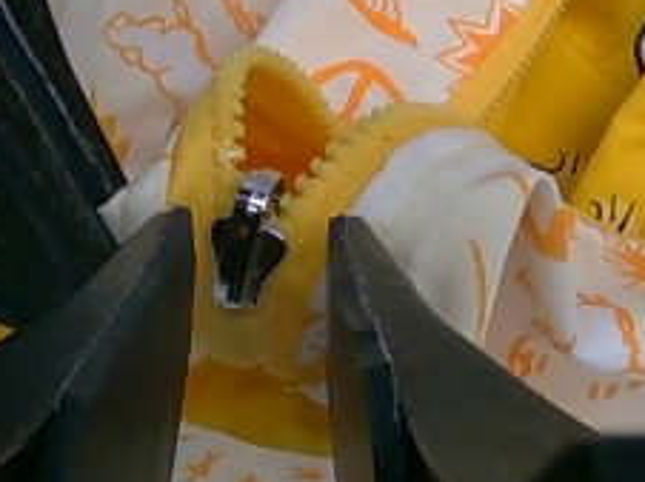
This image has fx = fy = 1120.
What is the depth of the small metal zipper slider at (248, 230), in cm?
15.8
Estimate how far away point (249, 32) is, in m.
0.322
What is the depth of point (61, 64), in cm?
15.5
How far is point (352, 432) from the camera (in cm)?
11.2
